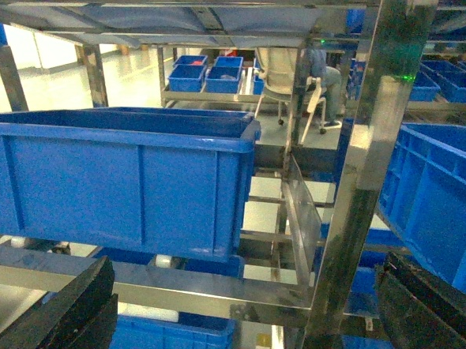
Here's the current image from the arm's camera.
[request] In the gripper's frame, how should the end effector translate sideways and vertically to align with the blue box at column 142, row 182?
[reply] Shift 4.3 inches to the left and 4.9 inches down.
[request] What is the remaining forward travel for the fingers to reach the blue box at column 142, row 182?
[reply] 11.6 inches from the fingertips.
